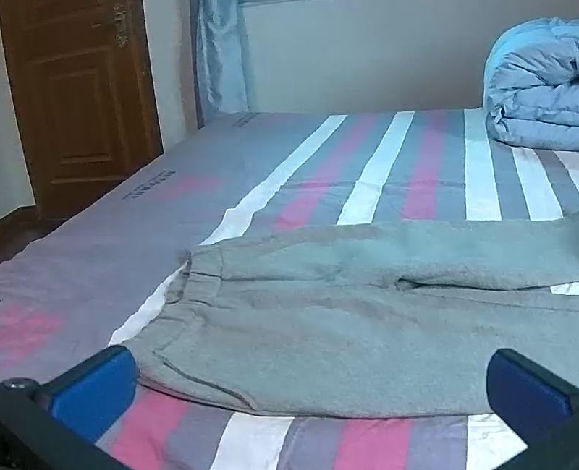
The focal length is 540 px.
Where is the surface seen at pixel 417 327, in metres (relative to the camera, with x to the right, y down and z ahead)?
(0.128, 0.094, 0.525)

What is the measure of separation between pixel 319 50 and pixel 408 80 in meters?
0.347

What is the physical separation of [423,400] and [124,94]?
2034 mm

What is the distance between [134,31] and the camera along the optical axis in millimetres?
2020

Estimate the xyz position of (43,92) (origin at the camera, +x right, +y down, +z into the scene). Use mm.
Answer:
(-1150, -650, 2243)

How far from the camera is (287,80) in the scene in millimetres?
1972

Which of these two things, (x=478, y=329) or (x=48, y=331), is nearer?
(x=478, y=329)

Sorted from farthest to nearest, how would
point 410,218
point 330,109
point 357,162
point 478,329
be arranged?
point 330,109
point 357,162
point 410,218
point 478,329

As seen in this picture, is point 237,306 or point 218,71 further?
point 218,71

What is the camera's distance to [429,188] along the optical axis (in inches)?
35.70

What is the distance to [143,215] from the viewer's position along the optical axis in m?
0.944

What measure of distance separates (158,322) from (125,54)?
70.50 inches

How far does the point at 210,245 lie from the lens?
749mm

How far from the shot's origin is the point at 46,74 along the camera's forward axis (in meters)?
2.200

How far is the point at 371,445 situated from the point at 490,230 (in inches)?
17.10

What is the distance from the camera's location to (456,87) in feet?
5.965

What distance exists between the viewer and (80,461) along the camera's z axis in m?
0.069

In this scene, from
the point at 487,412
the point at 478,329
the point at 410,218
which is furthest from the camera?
the point at 410,218

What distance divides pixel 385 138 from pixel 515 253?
65.3cm

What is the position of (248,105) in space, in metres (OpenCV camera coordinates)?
(-0.162, -0.506, 2.046)

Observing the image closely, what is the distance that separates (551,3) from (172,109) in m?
1.540

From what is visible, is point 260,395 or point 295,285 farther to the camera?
point 295,285

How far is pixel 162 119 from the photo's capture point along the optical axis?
216.5cm
